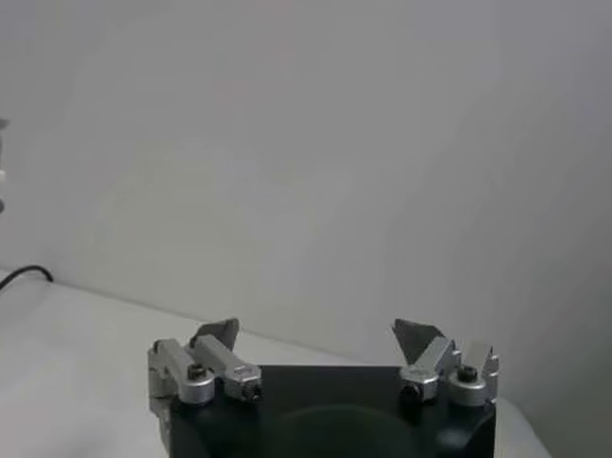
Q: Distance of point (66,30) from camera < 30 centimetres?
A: No
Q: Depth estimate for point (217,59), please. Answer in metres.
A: Approx. 0.523 metres
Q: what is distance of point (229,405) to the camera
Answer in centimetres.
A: Approx. 14.1 centimetres
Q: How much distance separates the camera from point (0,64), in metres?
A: Approx. 0.568 metres
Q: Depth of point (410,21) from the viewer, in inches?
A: Approx. 18.7 inches
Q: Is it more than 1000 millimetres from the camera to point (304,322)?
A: No
